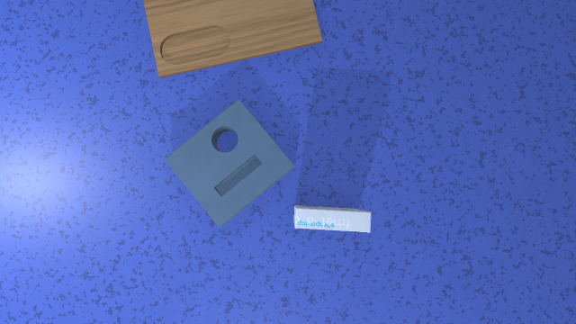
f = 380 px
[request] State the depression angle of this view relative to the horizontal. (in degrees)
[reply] 85
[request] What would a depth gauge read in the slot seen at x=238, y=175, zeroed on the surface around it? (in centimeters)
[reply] 1.0
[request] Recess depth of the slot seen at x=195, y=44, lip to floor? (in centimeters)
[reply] 0.7
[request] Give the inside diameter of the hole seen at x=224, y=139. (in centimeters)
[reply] 3.1
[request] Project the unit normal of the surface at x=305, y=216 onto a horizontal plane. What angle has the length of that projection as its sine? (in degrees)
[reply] 0
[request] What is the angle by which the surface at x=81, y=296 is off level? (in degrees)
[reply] 0
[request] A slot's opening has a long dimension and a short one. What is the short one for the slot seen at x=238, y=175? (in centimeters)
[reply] 1.4
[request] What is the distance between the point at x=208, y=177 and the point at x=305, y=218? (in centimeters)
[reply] 13.4
